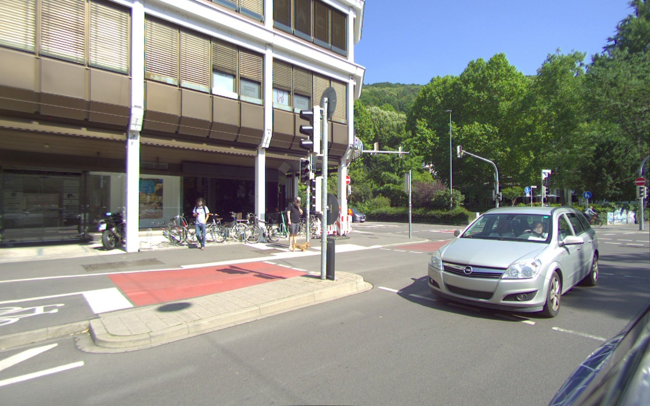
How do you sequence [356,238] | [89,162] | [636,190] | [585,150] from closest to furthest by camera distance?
1. [89,162]
2. [356,238]
3. [636,190]
4. [585,150]

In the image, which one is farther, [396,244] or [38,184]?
[38,184]

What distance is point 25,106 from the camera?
878cm

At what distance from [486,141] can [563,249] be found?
7971 cm

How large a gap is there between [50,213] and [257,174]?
33.6 ft

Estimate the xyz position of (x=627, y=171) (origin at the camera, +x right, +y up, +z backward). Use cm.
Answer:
(2602, 224, -2847)

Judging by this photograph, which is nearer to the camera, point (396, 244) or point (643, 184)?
point (396, 244)

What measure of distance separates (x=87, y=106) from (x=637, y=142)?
45979mm

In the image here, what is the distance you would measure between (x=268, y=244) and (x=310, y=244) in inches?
64.8

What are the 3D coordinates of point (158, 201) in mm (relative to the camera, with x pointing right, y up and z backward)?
(-6976, -100, -14429)

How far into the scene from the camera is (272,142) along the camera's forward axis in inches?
540

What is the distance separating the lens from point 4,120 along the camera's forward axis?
344 inches

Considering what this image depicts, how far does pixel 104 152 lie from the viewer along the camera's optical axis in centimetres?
1242

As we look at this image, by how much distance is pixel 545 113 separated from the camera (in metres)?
54.7

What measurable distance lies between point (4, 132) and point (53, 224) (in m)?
6.64

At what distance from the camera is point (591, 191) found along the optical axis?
28.7 meters

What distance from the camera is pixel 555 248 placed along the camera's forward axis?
16.7 feet

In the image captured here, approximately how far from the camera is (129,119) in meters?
10.3

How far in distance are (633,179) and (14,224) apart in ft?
139

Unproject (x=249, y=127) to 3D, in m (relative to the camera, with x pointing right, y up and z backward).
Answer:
(-2.71, 2.62, -12.75)

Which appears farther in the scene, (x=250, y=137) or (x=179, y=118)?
(x=250, y=137)

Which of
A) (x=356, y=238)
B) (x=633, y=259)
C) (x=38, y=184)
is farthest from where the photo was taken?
(x=38, y=184)

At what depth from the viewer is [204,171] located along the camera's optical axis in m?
14.7
